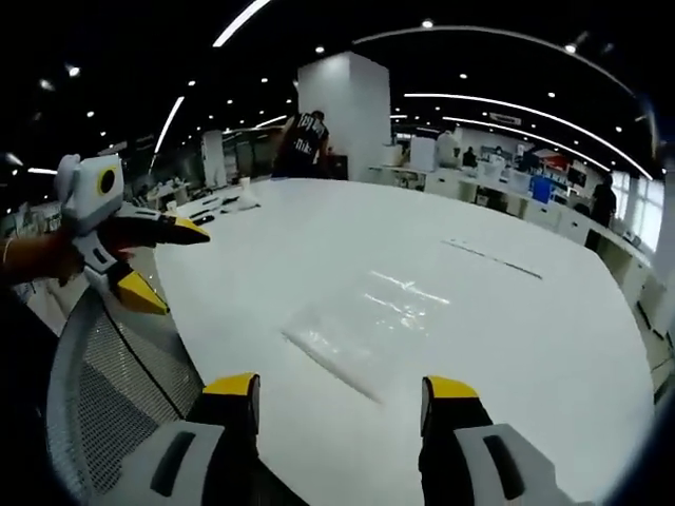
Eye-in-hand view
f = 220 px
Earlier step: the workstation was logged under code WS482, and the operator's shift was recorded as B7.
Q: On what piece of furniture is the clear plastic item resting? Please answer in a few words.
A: On the white table
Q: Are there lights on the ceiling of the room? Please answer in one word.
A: Yes
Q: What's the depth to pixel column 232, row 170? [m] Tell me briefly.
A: The camera depth at pixel column 232, row 170 is 4.55 metres.
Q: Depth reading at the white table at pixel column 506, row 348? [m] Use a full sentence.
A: In this image, the depth of the white table at pixel column 506, row 348 is roughly 0.23 metres.
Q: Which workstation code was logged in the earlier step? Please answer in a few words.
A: WS482
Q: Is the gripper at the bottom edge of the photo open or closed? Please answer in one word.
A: Open
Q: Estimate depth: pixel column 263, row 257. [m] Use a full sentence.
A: The camera sees pixel column 263, row 257 at a depth of 0.48 metres.
